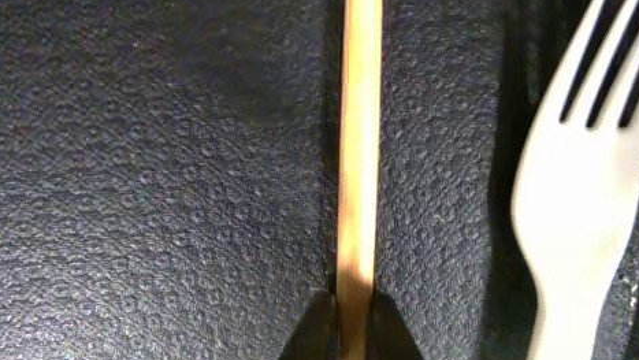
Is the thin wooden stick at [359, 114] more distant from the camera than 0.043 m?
Yes.
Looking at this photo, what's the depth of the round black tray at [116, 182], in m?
0.096 m.
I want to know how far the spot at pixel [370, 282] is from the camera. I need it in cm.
9.5 cm.
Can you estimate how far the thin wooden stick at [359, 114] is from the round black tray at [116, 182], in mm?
53 mm.
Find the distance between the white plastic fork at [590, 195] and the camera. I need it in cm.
8.6 cm.
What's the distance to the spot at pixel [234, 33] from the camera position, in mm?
88 mm.
